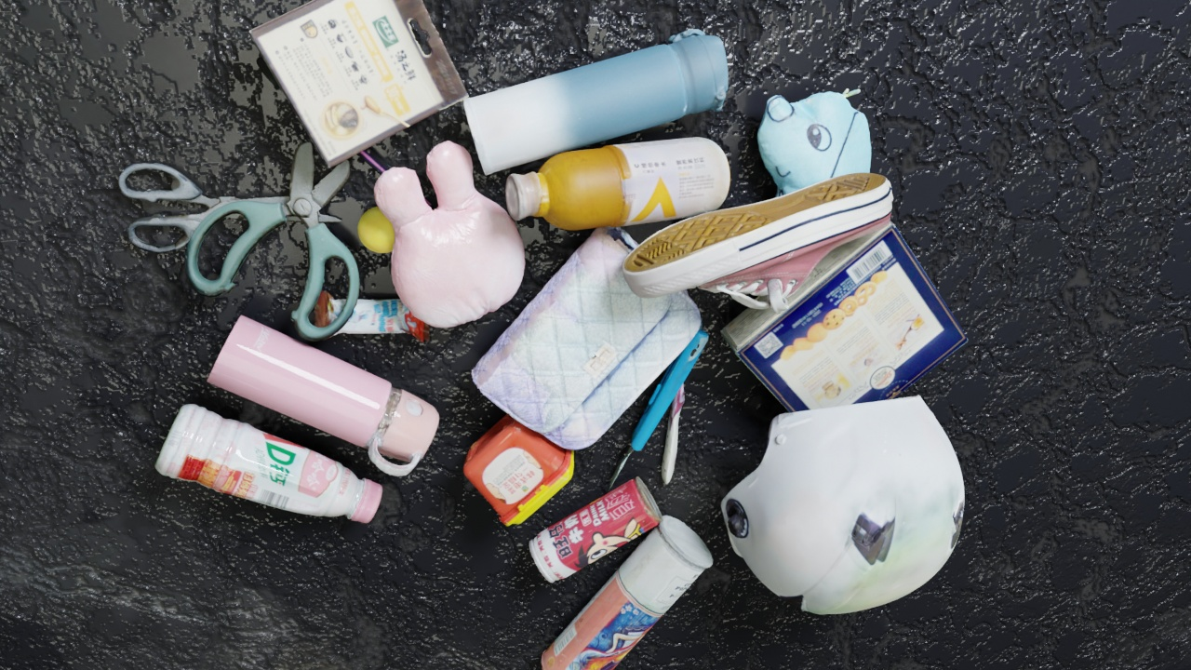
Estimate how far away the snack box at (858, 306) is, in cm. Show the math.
Opposite edges: (764, 386), (928, 277)
Real size ≈ 19.0 cm
Size in pixels = √((928 − 764)² + (386 − 277)²) = 197 px
Focal length ≈ 850 px
Distance from the camera = focal length × real size ÷ size in pixels = 850 × 19.0 ÷ 197 = 82.0 cm
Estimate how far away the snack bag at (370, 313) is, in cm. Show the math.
Opposite edges: (313, 313), (426, 325)
Real size ≈ 10.3 cm
Size in pixels = √((426 − 313)² + (325 − 313)²) = 114 px
Distance from the camera = focal length × real size ÷ size in pixels = 850 × 10.3 ÷ 114 = 76.8 cm
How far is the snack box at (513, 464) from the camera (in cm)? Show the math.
Opposite edges: (499, 519), (573, 453)
Real size ≈ 9.6 cm
Size in pixels = √((573 − 499)² + (519 − 453)²) = 99 px
Distance from the camera = focal length × real size ÷ size in pixels = 850 × 9.6 ÷ 99 = 82.4 cm
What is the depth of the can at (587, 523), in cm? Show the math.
Opposite edges: (535, 566), (653, 498)
Real size ≈ 14.0 cm
Size in pixels = √((653 − 535)² + (566 − 498)²) = 136 px
Distance from the camera = focal length × real size ÷ size in pixels = 850 × 14.0 ÷ 136 = 87.5 cm
